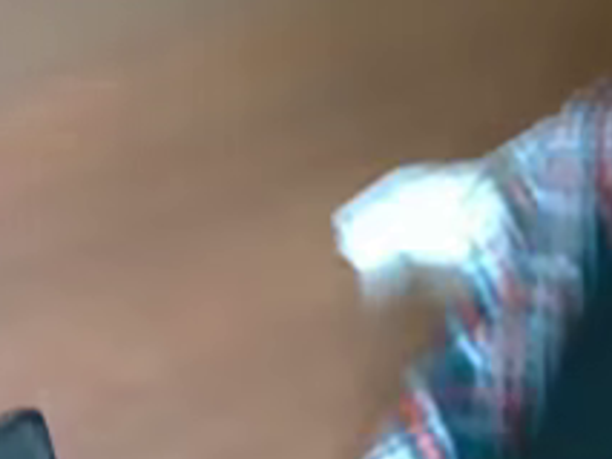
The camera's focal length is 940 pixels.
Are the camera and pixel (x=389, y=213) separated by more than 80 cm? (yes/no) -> no
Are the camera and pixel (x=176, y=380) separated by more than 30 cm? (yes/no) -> yes
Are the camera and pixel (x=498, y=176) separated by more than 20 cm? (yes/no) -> yes
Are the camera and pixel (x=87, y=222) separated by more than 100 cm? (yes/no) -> no
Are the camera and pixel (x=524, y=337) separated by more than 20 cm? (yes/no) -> yes
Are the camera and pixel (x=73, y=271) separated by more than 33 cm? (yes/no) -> yes
